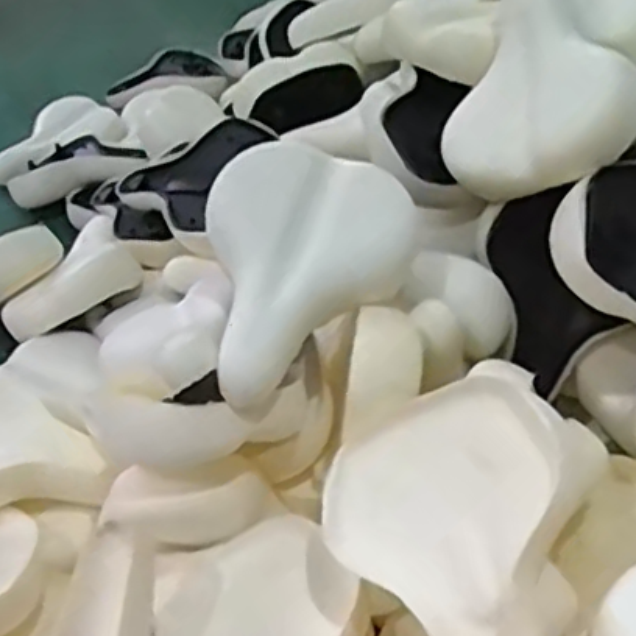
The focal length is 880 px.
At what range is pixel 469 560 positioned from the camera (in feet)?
2.107

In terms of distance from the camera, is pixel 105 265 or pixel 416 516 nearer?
pixel 416 516

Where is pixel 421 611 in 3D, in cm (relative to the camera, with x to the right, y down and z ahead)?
(7.4, 21.3, 65.1)

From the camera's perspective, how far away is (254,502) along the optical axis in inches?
30.89

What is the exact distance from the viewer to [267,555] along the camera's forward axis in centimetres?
75.9

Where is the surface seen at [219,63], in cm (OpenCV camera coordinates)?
(-21.4, -55.1, 187.1)

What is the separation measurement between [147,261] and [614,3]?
626 millimetres

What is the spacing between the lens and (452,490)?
666 mm

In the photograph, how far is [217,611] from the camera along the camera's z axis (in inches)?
29.01

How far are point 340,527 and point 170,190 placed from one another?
1.982ft

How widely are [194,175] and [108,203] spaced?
0.177 metres

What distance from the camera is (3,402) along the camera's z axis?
3.150 feet

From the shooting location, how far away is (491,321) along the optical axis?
35.09 inches

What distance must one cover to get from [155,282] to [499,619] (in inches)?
25.96

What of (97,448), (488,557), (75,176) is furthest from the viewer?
(75,176)

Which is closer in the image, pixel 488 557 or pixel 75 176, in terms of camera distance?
pixel 488 557

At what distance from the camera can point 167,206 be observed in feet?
3.723

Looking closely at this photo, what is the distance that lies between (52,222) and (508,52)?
83.2 centimetres

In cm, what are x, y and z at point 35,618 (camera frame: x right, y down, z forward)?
(-25.3, 26.9, 77.3)

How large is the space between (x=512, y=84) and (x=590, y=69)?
0.073 meters

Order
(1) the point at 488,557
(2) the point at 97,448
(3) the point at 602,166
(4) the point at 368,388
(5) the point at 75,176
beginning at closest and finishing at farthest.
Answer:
(1) the point at 488,557 → (4) the point at 368,388 → (3) the point at 602,166 → (2) the point at 97,448 → (5) the point at 75,176

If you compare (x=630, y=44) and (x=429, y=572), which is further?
(x=630, y=44)

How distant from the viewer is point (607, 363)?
2.955ft
